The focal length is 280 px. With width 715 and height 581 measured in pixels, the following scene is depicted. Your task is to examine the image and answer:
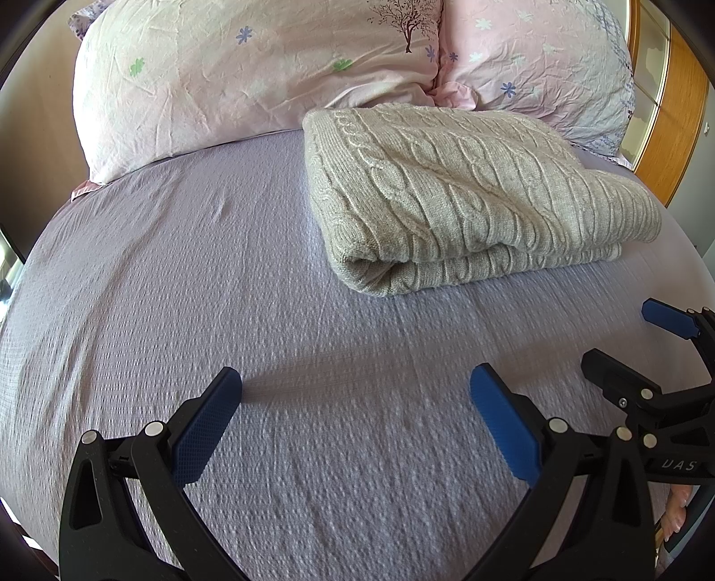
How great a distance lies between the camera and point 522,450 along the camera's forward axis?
6.1 cm

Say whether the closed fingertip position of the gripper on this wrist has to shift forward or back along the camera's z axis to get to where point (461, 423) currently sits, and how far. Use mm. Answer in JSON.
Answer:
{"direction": "back", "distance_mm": 27}

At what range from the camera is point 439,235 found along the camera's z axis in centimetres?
11.2

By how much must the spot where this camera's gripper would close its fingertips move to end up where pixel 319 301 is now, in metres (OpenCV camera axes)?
(-0.019, -0.031, 0.012)

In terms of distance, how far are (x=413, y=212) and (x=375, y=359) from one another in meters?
0.068

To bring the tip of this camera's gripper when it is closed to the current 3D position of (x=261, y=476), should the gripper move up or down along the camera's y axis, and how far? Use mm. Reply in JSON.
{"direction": "down", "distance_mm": 41}

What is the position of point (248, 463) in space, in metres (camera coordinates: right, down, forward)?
(-0.046, 0.072, 0.094)

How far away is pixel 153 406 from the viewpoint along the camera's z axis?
4.14 inches

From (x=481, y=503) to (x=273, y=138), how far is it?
0.335 metres

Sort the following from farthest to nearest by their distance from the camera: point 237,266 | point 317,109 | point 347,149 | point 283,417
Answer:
1. point 317,109
2. point 237,266
3. point 347,149
4. point 283,417

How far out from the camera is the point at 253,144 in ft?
0.803

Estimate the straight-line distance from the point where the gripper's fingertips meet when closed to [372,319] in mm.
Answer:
24

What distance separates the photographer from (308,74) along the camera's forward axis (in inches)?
8.49

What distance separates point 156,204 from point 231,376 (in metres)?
0.202

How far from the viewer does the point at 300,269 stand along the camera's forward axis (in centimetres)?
15.5

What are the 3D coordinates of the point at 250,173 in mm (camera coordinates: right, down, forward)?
(-94, -106, 213)

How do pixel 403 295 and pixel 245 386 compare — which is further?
pixel 403 295

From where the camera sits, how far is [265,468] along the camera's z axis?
9.3 cm

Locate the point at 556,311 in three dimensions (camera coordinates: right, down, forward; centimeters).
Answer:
(12.1, 1.0, 13.5)

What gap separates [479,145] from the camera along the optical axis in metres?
0.125

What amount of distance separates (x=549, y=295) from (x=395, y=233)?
0.112 meters

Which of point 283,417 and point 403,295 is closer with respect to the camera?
point 283,417

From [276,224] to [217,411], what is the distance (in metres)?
0.128

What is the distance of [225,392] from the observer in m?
0.096

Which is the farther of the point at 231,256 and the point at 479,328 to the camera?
the point at 231,256

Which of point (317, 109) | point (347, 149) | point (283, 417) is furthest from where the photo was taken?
point (317, 109)

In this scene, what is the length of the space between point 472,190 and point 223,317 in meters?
0.142
